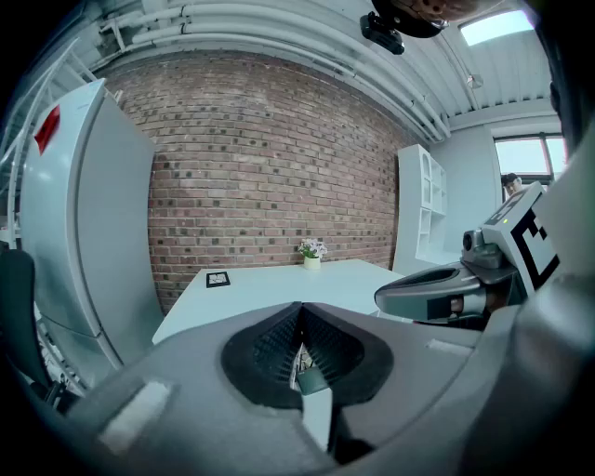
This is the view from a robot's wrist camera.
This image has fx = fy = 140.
The distance from the camera to the point at (x=420, y=240) is 117.4 centimeters.
The z-distance from the camera to the point at (x=333, y=150) is 99.6 centimeters.
Looking through the camera, the point at (x=239, y=123) is about 72.5 centimeters away.
The distance between the camera and the point at (x=285, y=134) comes out to 84.6 centimeters.
Between the point at (x=357, y=218) and the point at (x=415, y=270), the distance is 79.1 centimeters.
